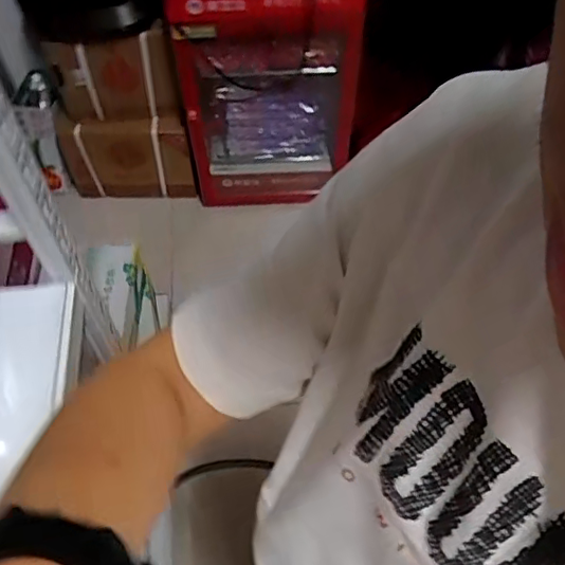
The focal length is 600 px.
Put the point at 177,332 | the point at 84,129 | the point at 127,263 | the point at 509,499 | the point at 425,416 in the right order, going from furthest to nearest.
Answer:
the point at 84,129 → the point at 127,263 → the point at 177,332 → the point at 425,416 → the point at 509,499

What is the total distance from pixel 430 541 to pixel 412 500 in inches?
0.71

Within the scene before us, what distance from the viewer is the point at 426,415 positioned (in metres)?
0.27

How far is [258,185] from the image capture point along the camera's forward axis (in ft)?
6.50

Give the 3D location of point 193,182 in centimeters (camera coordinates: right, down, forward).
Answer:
(-30.5, -34.2, 200.6)

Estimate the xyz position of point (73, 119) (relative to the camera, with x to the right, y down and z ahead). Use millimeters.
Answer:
(-634, -496, 1757)

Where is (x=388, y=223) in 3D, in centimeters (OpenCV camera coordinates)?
(5.2, -2.9, 29.6)

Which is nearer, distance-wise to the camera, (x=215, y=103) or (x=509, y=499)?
(x=509, y=499)

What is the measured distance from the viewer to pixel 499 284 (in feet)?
0.81

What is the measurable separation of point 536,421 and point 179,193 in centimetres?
186.2

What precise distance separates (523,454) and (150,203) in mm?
1857

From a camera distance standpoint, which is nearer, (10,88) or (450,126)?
(450,126)

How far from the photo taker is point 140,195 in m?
1.96

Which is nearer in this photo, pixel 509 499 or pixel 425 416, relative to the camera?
pixel 509 499

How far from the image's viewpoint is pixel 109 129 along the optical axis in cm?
172.6

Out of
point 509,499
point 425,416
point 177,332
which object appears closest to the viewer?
point 509,499

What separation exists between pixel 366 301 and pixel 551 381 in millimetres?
101

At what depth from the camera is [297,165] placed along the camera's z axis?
1972 millimetres

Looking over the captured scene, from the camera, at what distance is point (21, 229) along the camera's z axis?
63.1 cm

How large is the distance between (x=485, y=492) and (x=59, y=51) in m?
1.79

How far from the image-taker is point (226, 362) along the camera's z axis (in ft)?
1.07

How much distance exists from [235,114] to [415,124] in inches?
64.06

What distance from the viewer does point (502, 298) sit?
24.3cm
